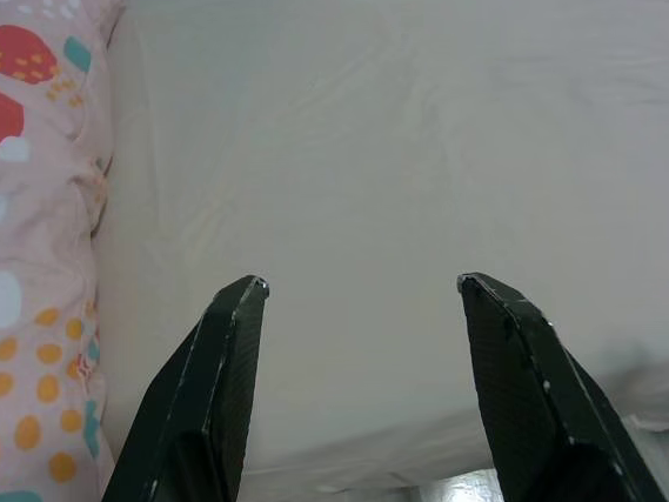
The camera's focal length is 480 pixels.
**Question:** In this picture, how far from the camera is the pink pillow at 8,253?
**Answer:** 31.1 centimetres

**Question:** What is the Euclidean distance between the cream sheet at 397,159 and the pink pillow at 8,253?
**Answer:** 31.7 centimetres

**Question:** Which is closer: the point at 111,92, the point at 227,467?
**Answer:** the point at 227,467

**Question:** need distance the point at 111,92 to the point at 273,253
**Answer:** 27.7 centimetres

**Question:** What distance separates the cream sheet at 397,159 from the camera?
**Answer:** 45.1 centimetres

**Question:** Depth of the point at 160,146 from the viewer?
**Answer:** 47.6 centimetres

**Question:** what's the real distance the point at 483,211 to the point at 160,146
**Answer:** 31.5 centimetres

